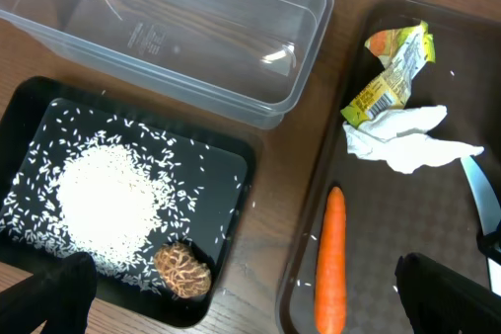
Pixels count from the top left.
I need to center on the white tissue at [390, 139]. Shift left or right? right
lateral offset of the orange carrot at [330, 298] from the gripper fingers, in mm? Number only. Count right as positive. 78
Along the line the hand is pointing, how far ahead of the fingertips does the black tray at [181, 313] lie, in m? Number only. 0.147
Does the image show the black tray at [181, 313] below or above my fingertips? below
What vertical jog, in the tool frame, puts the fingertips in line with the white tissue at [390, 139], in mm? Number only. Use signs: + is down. 56
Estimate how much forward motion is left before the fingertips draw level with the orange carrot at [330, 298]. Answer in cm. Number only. 14.1
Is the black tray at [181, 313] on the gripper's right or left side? left
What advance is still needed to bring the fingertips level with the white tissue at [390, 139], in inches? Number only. 9.1
